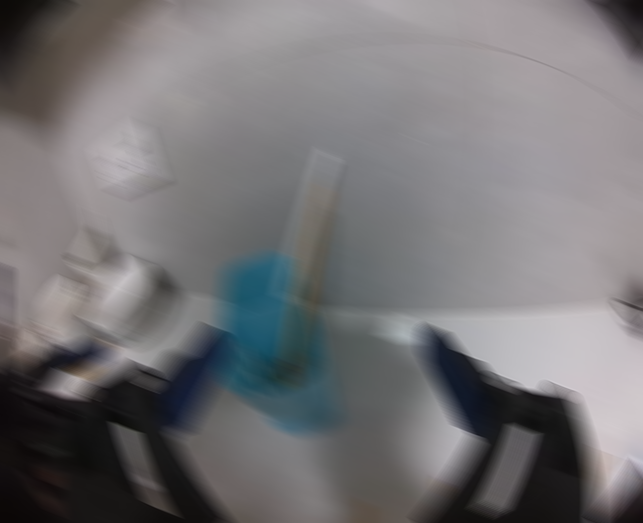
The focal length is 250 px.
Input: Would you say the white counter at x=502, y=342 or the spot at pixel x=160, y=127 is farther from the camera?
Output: the white counter at x=502, y=342
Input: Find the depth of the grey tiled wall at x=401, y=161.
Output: 20.5 cm
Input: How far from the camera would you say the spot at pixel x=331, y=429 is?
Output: 21.9 cm
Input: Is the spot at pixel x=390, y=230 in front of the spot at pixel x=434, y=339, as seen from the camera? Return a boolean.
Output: false
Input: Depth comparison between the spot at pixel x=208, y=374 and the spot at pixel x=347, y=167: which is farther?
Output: the spot at pixel x=347, y=167
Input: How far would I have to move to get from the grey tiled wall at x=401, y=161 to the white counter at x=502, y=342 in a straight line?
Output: 26.2 cm
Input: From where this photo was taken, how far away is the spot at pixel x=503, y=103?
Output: 14.2 cm
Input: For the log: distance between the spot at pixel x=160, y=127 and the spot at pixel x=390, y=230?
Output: 30.4 cm
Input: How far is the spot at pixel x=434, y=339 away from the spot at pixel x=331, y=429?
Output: 19.2 cm
